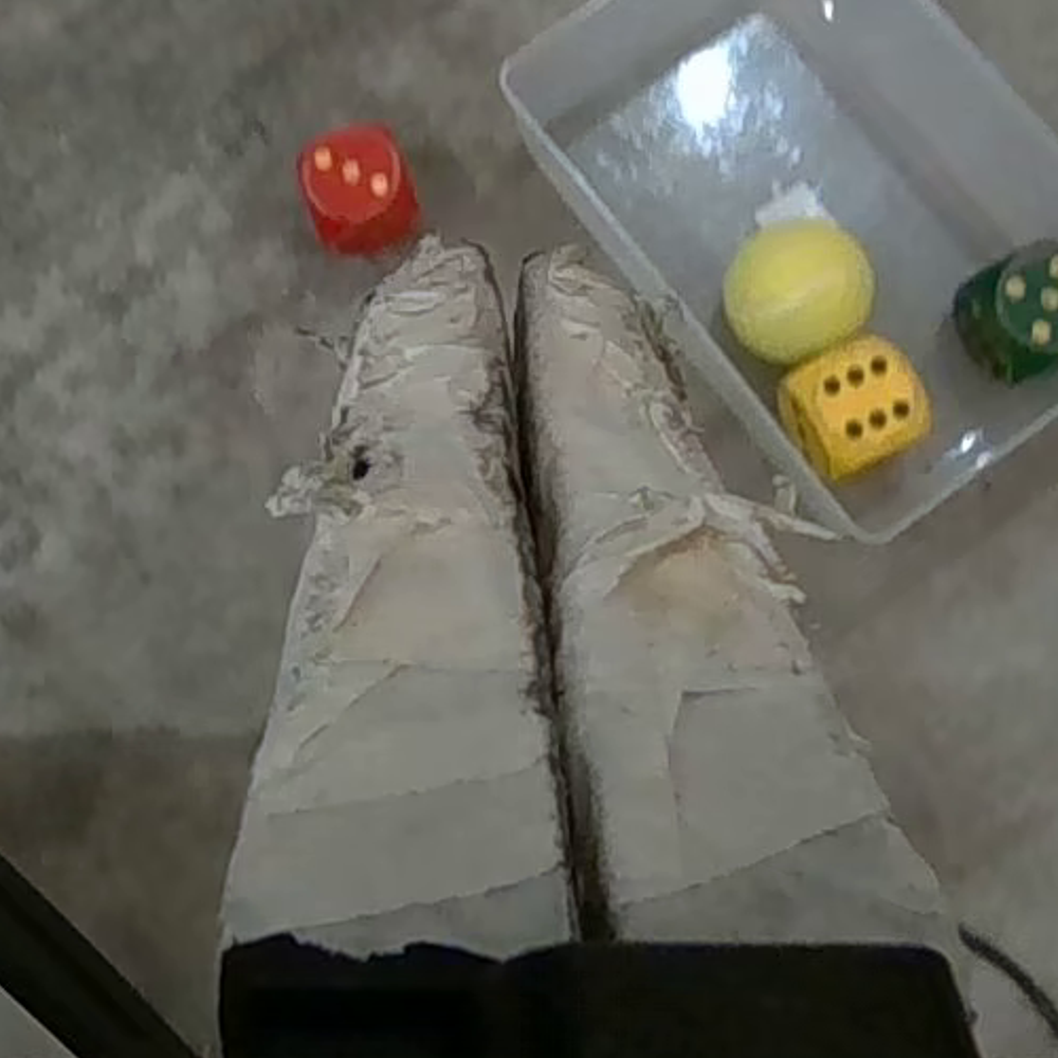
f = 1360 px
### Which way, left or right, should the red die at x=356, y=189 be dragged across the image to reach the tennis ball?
right

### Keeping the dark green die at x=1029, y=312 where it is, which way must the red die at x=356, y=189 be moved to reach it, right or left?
right

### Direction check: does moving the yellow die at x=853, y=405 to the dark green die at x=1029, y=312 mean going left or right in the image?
right

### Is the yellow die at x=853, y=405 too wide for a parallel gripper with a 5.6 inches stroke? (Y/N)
N

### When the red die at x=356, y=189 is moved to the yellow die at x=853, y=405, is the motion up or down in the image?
down

